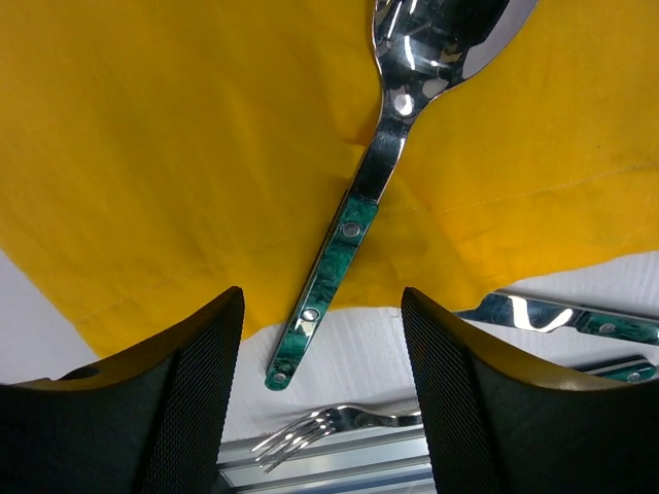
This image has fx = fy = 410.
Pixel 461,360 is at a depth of 0.087 m.
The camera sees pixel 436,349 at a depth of 0.107 m.
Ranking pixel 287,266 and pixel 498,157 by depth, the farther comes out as pixel 287,266.
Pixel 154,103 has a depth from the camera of 0.126 m.
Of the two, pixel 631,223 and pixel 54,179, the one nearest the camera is pixel 54,179.
